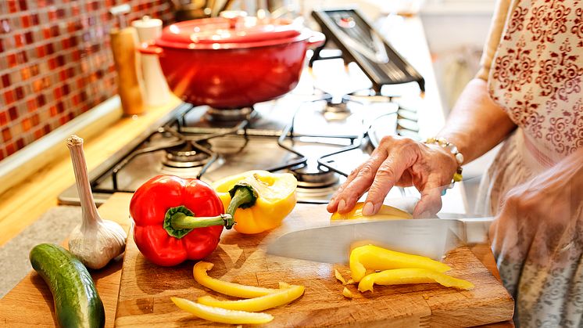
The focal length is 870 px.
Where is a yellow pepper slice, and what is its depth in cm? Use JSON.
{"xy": [411, 279], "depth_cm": 89.4}
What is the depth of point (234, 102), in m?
1.28
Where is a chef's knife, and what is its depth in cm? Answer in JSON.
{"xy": [381, 236], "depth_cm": 94.5}
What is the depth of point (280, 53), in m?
1.25
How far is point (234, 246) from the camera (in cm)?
96.8
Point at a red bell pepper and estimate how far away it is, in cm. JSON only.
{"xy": [177, 219], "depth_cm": 91.4}
